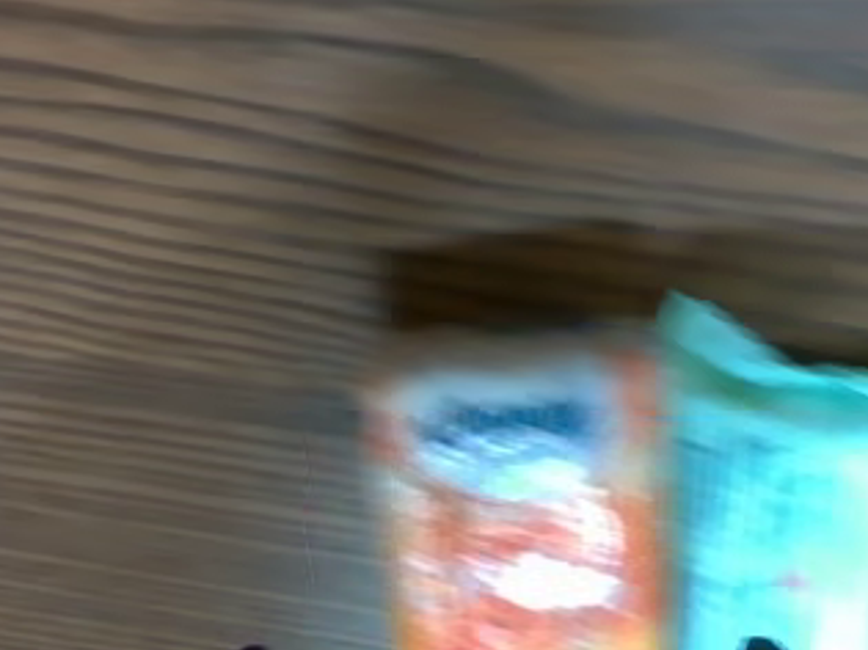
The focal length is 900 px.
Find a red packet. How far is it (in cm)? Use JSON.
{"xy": [513, 417], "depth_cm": 15.1}
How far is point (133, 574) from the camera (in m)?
0.20
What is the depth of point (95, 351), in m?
0.18
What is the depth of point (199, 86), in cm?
15.9
